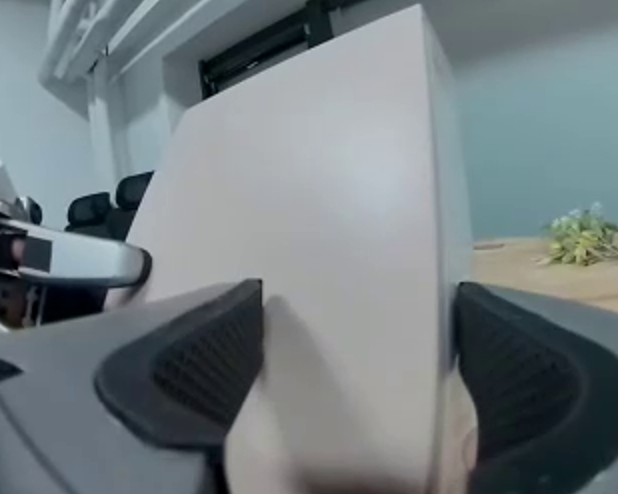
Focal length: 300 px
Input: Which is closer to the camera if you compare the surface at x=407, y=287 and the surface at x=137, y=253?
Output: the surface at x=407, y=287
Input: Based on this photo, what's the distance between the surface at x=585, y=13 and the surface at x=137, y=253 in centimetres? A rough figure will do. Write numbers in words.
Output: one hundred thirty centimetres
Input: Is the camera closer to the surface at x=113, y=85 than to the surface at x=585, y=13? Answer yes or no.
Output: no
